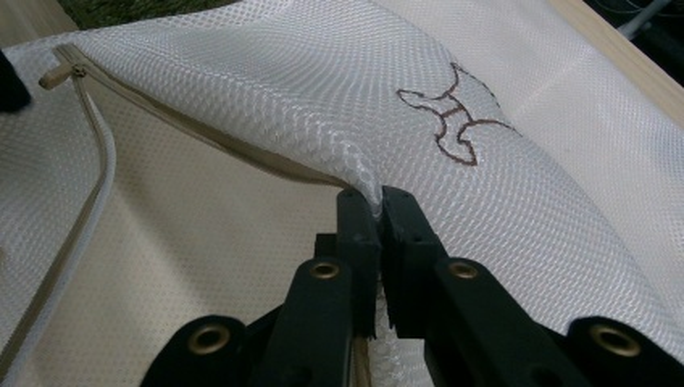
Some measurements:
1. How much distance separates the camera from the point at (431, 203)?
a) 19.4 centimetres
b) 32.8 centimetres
a
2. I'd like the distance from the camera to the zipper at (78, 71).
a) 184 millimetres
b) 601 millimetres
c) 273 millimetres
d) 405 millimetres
a
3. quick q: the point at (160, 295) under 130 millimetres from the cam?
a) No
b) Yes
a
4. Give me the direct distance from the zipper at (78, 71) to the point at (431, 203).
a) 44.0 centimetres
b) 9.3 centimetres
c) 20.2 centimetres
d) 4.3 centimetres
c
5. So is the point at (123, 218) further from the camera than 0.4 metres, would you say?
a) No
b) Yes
a
